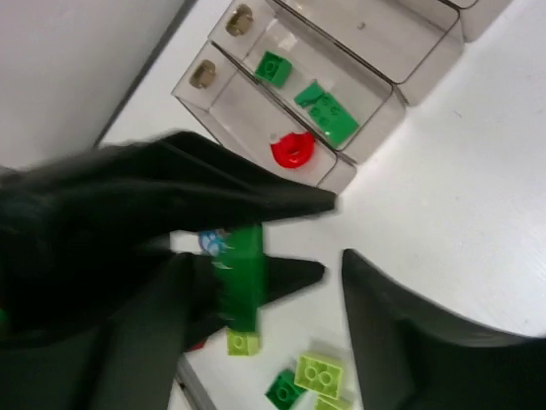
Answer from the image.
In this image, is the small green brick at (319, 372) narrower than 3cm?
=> nope
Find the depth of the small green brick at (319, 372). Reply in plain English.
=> Along the camera's viewing axis, the small green brick at (319, 372) is 15.3in out.
